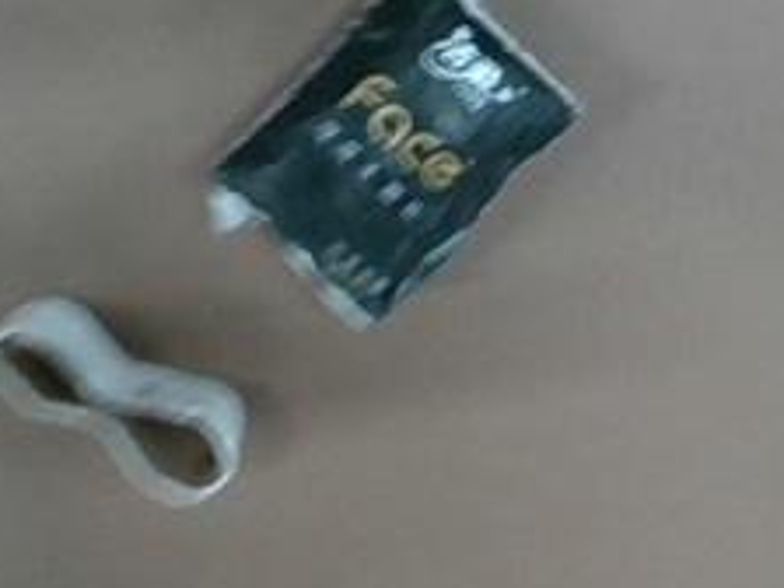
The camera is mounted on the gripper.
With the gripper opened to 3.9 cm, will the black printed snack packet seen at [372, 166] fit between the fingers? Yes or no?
no
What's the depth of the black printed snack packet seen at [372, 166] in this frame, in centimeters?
32.7 cm
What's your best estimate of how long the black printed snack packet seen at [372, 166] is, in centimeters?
7.7 cm
